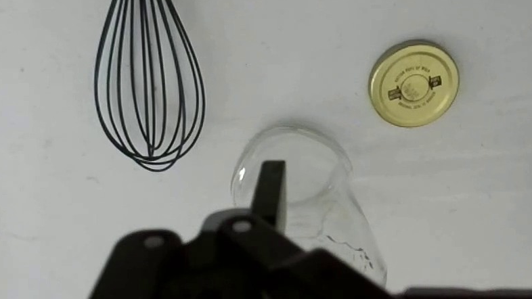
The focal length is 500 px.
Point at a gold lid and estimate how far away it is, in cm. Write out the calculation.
Pixel: (415, 73)
Edges: (381, 116), (445, 52)
Size in the image = sqrt((445 - 381)**2 + (116 - 52)**2) = 91 px
Physical size ~ 6.6 cm
Depth = focal length * physical size / size in the image = 500 * 6.6 / 91 = 36.3 cm
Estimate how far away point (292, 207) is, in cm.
39.8
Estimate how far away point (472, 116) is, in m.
0.391
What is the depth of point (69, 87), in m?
0.334
